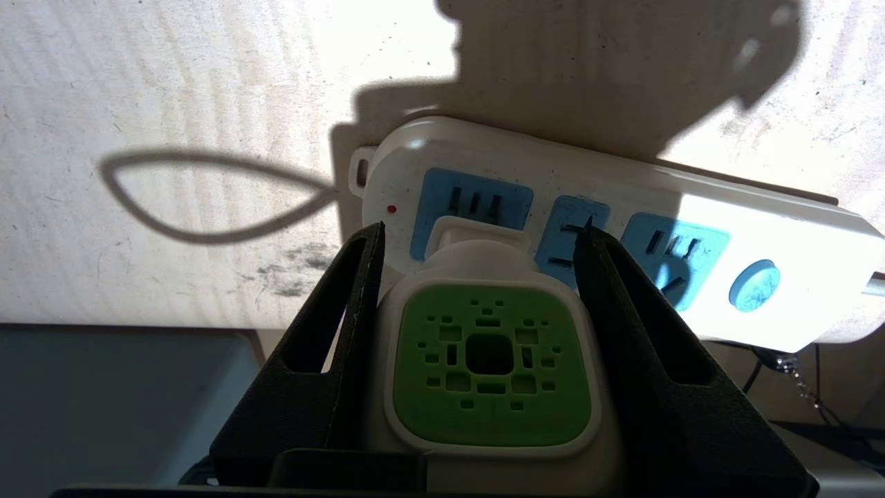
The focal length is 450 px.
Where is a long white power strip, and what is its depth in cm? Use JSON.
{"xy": [757, 256], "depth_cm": 16.7}
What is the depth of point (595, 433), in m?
0.08
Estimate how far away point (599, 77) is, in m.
0.16
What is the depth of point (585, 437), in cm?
7.5
